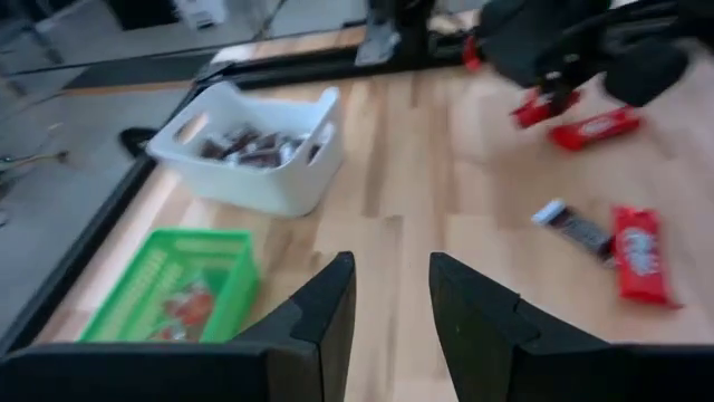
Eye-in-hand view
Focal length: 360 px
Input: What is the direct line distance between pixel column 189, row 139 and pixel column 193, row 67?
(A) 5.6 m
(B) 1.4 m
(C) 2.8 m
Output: (C)
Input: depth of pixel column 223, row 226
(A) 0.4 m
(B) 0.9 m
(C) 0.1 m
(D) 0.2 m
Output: (A)
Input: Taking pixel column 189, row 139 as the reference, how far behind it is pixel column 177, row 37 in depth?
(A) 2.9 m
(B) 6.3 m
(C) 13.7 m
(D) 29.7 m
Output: (A)
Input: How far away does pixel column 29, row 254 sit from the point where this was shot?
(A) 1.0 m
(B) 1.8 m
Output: (B)
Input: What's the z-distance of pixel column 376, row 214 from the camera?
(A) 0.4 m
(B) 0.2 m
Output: (A)
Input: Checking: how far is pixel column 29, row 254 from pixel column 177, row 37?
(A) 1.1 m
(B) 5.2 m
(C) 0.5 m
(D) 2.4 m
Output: (D)
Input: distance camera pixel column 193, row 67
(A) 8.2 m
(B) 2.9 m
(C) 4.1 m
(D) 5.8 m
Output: (B)
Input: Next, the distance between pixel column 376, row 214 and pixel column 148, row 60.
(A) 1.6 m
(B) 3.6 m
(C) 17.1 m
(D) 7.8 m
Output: (B)
